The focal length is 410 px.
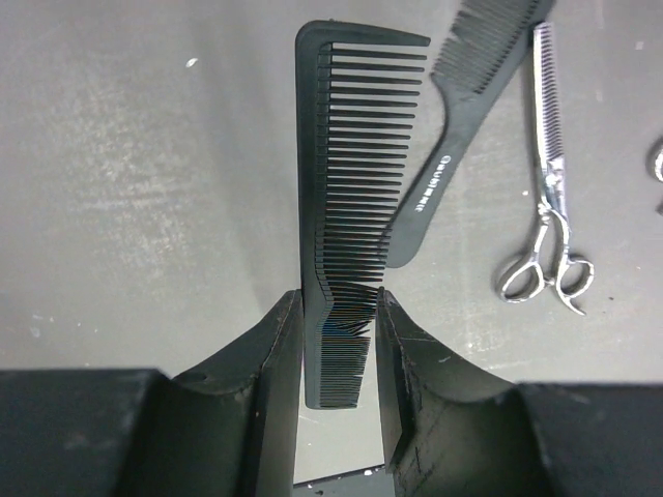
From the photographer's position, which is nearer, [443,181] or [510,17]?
[510,17]

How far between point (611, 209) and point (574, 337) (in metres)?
0.09

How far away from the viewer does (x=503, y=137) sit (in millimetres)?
192

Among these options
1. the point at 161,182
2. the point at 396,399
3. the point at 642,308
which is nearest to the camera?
the point at 396,399

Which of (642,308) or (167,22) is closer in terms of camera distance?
(167,22)

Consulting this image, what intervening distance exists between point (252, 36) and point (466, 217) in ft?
0.43

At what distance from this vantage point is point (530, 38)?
172mm

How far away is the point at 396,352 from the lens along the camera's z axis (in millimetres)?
89

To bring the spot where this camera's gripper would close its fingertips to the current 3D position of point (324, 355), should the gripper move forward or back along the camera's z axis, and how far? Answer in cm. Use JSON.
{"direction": "forward", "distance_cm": 2.0}

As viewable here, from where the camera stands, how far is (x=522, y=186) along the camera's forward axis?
20.5cm

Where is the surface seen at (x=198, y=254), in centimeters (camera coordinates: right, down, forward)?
(-7.0, 0.3, 20.5)

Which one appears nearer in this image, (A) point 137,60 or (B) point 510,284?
(A) point 137,60

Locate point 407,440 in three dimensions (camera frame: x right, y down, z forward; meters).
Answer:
(0.012, 0.032, 0.067)

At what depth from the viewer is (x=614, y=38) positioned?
17.7 centimetres

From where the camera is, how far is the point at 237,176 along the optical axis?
0.19 metres

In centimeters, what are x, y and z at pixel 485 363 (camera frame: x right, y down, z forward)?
(9.6, 7.4, 26.0)

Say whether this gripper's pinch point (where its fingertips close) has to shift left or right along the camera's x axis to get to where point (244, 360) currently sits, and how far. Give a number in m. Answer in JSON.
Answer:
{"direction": "left", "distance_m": 0.020}

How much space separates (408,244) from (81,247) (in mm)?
164

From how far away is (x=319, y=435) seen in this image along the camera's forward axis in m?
0.28

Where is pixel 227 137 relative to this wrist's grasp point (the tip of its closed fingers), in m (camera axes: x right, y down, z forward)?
(-0.050, -0.069, 0.031)

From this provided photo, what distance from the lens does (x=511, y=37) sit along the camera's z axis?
172 millimetres

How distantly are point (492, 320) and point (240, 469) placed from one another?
0.21 meters

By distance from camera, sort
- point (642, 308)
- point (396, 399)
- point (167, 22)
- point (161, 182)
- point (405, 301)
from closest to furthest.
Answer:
point (396, 399) < point (167, 22) < point (161, 182) < point (405, 301) < point (642, 308)

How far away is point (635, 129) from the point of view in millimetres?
197

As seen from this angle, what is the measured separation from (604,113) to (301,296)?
0.558 ft

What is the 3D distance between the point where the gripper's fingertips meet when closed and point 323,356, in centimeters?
3.4
